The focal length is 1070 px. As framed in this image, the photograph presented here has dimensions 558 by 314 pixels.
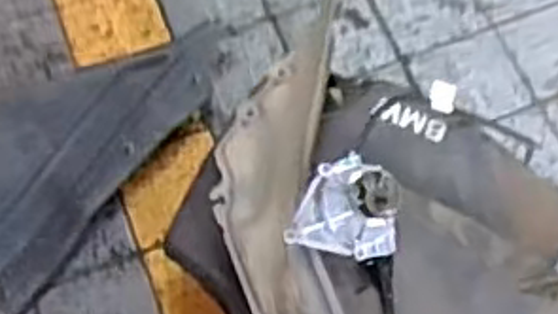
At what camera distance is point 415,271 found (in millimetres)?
1222

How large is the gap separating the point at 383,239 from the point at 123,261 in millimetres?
400

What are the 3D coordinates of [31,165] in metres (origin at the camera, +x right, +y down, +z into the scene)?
(-0.335, 0.011, 1.480)

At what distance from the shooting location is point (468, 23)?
1562 mm

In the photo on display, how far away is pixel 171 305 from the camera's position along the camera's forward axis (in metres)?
1.408

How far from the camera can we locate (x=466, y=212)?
1.320 meters

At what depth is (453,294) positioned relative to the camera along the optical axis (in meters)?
1.213

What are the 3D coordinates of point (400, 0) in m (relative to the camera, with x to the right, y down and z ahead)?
(0.180, -0.232, 1.581)

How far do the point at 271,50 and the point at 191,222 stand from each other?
35.1 centimetres

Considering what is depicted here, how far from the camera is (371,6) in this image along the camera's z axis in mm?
1578

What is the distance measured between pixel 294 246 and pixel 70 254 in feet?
1.219

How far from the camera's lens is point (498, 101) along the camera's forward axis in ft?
4.915

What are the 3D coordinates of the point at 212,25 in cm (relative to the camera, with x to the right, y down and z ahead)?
(-9.6, -19.3, 157.9)

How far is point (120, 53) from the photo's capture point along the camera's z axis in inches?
62.91

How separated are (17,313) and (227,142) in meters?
0.380

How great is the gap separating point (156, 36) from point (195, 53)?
92 mm

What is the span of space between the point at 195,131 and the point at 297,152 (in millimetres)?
290

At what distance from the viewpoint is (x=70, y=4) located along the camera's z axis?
1.655 meters
